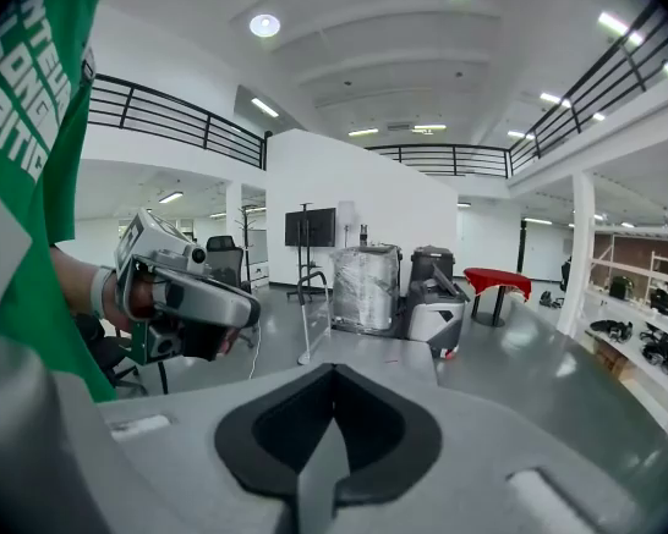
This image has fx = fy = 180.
Estimate the distance from the camera to the surface at (448, 147).
Close to 3.63 m.

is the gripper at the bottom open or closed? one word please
closed

the surface at (441, 213) further than 1 m from cam
Return a boolean.
true

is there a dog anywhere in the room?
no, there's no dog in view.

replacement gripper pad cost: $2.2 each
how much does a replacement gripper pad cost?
it costs $2.2 each.

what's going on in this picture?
a wide-angle view of a big white indoor space with an upper railing, where someone in a green shirt has a grey handheld device on their hand and the camera's own black-tipped gripper is in front.

distance from the surface at (441, 213) to the cart located at (366, 352)?
2.48 m

